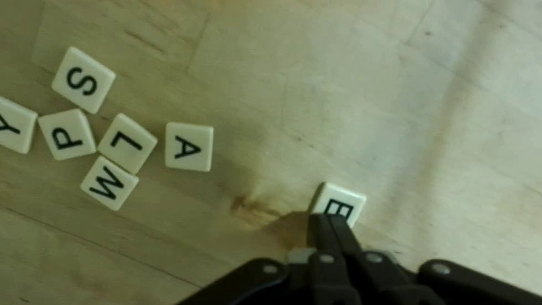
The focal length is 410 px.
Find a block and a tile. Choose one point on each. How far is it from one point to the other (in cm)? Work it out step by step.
Block: pixel (84, 78), depth ≈ 15.5 cm
Tile: pixel (64, 126), depth ≈ 16.3 cm
Offset across the image ≈ 2.0 cm
Depth offset = 16.3 - 15.5 = 0.8 cm
Straight-line distance = √(offset across the image² + depth offset²) = √(2.0² + 0.8²) = 2.2 cm
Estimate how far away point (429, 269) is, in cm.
12.0
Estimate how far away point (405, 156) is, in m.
0.166
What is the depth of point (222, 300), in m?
0.105
